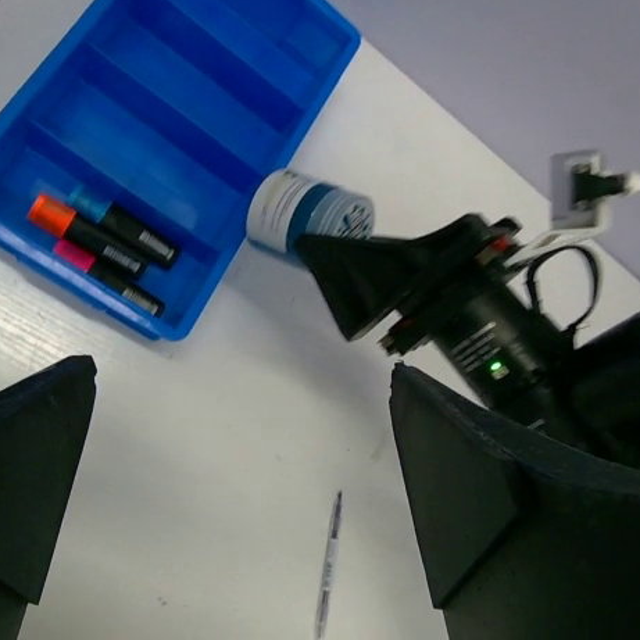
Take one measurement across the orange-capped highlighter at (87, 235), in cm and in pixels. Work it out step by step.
True size ~ 10.3 cm
Edge pixels: (33, 205), (145, 267)
Size in pixels = sqrt((145 - 33)**2 + (267 - 205)**2) = 128 px
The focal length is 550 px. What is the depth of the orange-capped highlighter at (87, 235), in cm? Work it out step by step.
Distance = focal length * true size / size in pixels = 550 * 10.3 / 128 = 44.3 cm
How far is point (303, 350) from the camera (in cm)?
55.1
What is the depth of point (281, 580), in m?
0.516
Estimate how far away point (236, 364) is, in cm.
52.2
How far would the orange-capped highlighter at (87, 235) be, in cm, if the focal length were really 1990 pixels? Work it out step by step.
Distance = focal length * true size / size in pixels = 1990 * 10.3 / 128 = 160.1 cm
